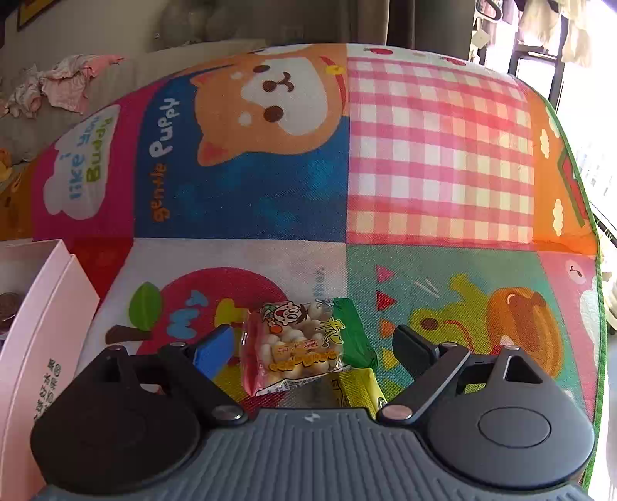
| camera-to-point at column 260, row 311 distance | 0.187 metres |
| sensor-to-point at column 101, row 77 distance | 0.648 metres |
| estimated depth of the point at column 79, row 192 | 0.233 metres |
| the point at column 260, row 311 → the point at column 101, row 77 length | 1.077 metres |
| the point at column 260, row 65 depth estimate | 0.234 metres |
| the point at column 258, row 90 observed depth | 0.222 metres |
